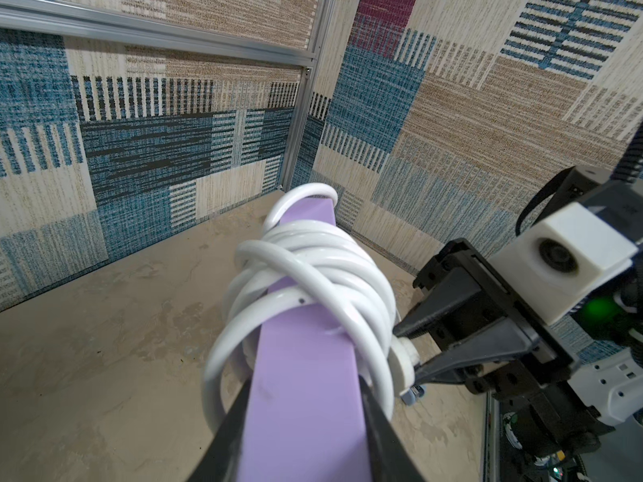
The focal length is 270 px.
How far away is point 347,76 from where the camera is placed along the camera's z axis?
705 mm

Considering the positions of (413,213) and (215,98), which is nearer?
(215,98)

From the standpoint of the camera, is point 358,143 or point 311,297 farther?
point 358,143

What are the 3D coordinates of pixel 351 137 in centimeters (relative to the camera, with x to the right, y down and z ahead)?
(8.1, -27.6, 76.5)

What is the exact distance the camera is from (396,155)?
0.723 metres

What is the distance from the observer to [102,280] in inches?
18.33

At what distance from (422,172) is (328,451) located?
2.370ft

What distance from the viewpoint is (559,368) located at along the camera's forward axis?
19.3 centimetres

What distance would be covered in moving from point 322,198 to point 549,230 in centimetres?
12.0

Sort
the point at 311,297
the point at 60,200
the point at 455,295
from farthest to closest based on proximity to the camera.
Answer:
1. the point at 60,200
2. the point at 455,295
3. the point at 311,297

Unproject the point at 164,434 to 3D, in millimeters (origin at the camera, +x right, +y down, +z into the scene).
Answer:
(-205, 235, 344)

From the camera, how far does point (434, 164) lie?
27.09 inches

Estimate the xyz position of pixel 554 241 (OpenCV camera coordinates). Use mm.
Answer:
(124, 0, 152)

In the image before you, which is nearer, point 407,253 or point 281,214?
point 281,214

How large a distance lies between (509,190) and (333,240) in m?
0.680

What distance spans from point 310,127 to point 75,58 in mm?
574

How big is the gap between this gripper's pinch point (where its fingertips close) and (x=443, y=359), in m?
0.118

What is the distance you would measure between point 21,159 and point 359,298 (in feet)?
1.576

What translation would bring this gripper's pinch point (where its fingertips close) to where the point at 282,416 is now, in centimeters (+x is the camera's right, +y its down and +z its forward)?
(-0.5, -0.5, -2.5)

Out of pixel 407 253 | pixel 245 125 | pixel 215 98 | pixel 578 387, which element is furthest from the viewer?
pixel 407 253

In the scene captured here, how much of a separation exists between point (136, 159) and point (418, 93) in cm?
61.6

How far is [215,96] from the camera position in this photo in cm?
54.5

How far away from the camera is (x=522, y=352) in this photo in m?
0.177

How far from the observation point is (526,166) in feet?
1.973

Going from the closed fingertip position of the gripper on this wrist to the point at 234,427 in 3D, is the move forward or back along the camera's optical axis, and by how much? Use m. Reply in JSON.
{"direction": "back", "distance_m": 0.026}

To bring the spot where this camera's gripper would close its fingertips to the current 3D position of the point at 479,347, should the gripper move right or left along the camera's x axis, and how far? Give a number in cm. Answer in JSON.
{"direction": "right", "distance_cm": 10.5}

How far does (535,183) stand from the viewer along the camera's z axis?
0.607 metres
